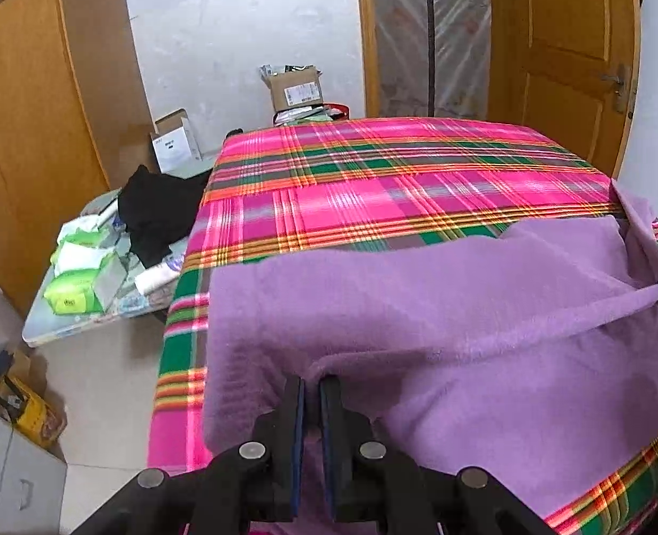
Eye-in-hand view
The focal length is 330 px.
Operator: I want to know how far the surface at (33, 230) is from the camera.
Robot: About 81.7 centimetres.
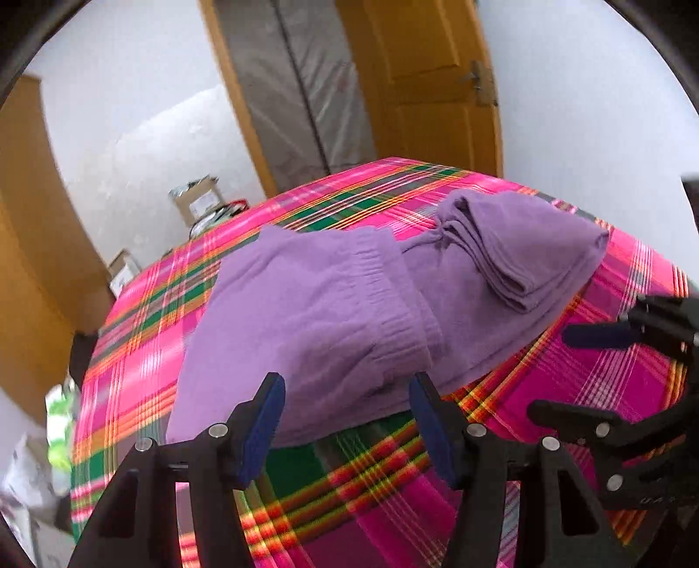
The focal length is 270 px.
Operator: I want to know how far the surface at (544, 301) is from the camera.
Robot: About 15.9 centimetres.
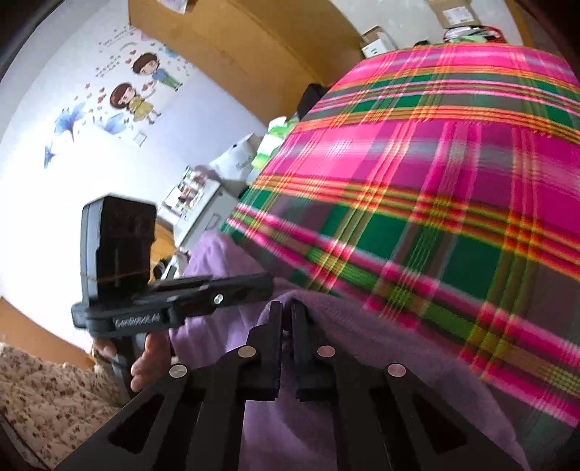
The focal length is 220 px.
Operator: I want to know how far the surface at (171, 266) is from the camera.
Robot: About 115.8 centimetres.
